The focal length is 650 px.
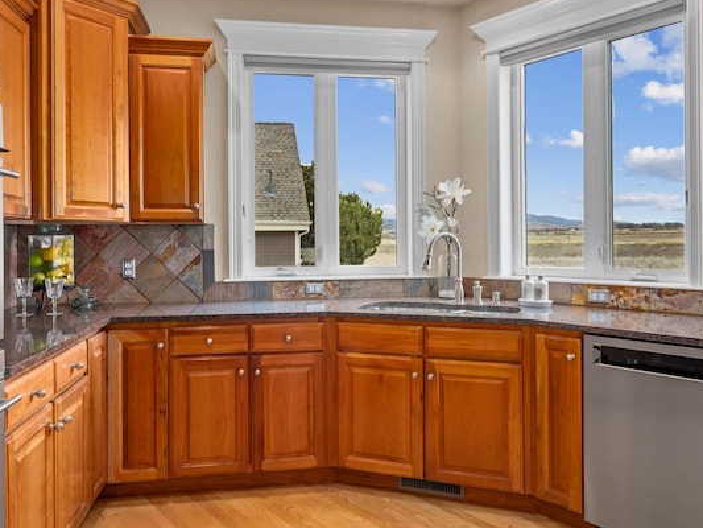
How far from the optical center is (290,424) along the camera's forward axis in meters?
3.12

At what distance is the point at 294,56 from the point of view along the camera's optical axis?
3.71m

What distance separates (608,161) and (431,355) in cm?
135

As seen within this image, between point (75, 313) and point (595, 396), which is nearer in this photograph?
point (595, 396)

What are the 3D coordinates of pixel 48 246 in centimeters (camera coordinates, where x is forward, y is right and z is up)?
(330, -154, 9)

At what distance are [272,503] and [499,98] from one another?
249 cm

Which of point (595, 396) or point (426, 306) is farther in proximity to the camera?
point (426, 306)

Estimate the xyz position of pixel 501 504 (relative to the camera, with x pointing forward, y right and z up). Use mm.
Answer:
(2907, 684, -1095)

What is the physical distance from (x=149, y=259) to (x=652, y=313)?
256 centimetres

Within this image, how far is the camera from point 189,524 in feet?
9.01

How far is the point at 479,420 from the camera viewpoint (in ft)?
9.42

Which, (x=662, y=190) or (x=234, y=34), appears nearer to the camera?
(x=662, y=190)

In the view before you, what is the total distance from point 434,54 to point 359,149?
28.5 inches

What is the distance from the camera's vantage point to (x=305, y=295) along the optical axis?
372 centimetres

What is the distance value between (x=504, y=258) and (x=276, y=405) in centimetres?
156

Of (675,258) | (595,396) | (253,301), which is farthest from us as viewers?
(253,301)

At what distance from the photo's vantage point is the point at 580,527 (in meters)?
2.64

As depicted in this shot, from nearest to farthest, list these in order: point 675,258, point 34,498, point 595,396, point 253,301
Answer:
point 34,498 < point 595,396 < point 675,258 < point 253,301

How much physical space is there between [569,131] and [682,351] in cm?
159

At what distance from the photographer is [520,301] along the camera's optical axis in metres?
3.18

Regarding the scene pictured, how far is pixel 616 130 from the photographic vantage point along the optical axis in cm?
322

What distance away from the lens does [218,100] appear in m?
3.65

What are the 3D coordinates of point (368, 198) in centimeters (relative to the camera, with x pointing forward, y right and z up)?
(389, 10, 39)
